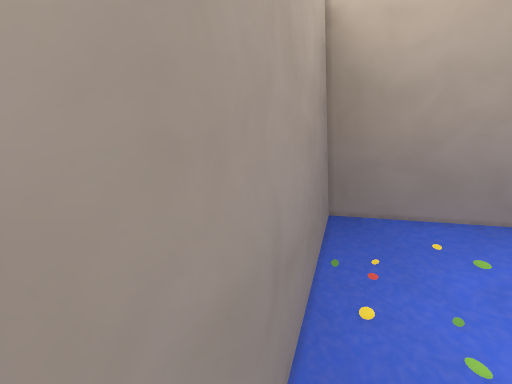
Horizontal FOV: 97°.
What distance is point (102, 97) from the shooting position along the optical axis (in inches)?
9.55

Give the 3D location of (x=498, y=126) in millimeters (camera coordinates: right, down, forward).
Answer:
(1678, -453, 1573)

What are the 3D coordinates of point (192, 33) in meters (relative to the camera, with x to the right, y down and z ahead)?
(-0.103, -0.258, 0.370)

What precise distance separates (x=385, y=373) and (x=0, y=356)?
1.266 metres

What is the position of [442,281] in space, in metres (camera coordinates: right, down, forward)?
(1.124, 0.540, 1.370)

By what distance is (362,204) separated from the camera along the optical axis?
2134 mm

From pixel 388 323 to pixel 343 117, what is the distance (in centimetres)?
150.8

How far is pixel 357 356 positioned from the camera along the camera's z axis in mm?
1044

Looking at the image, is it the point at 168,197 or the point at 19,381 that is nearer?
the point at 19,381

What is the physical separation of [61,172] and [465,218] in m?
2.517

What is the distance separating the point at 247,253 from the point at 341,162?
5.699 ft

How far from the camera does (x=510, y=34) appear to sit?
1.396m

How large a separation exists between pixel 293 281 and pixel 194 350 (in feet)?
2.320

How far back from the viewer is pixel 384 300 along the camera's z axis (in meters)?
1.300

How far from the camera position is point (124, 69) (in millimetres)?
265

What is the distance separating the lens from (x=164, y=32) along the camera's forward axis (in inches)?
12.48

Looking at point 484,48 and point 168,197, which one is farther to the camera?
point 484,48

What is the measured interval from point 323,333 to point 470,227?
158.4cm

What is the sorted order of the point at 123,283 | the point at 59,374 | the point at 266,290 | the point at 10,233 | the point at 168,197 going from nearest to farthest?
the point at 10,233
the point at 59,374
the point at 123,283
the point at 168,197
the point at 266,290

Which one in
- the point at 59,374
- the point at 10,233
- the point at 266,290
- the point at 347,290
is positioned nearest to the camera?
the point at 10,233

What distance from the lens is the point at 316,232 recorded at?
1609 mm

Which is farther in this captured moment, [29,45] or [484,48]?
[484,48]

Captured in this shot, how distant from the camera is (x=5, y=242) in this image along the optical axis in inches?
7.02
